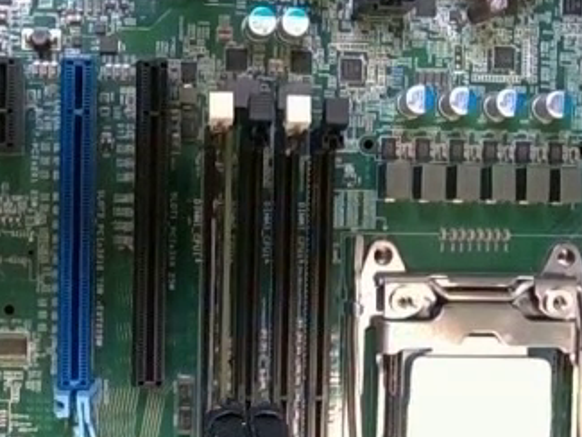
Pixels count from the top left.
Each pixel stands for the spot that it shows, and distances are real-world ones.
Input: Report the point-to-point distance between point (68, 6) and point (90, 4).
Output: ~0.6 cm
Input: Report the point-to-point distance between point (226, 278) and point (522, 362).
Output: ~8.9 cm
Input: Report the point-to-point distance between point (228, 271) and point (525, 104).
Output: ~10.1 cm
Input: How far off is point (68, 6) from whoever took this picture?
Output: ~19.3 cm
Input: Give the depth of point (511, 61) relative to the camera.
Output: ~22.0 cm
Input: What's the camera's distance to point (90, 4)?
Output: ~19.5 cm
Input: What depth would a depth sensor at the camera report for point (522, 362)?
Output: ~21.4 cm
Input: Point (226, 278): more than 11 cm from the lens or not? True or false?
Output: true
